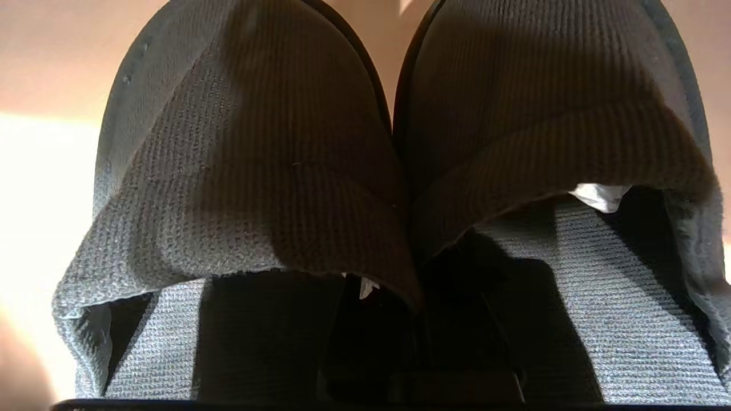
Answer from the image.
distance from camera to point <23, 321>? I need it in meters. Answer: 0.363
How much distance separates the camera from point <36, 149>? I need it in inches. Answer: 12.3
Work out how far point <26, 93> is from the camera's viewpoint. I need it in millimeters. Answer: 299
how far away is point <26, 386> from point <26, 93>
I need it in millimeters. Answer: 308
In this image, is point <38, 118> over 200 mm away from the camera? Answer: yes
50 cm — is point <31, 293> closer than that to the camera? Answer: yes
